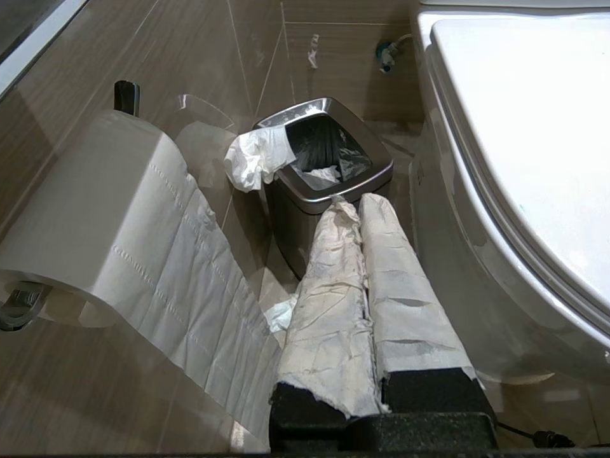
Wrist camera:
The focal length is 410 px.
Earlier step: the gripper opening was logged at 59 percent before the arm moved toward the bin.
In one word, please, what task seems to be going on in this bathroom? Cleaning
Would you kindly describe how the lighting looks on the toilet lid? The lid is brightly lit and looks almost washed out to plain white.
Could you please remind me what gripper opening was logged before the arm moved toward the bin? The gripper opening was logged at 59 percent.
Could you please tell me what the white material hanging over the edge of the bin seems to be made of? Thin tissue paper
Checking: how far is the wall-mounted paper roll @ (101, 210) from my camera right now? 8.0 in
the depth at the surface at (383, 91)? 43.3 in
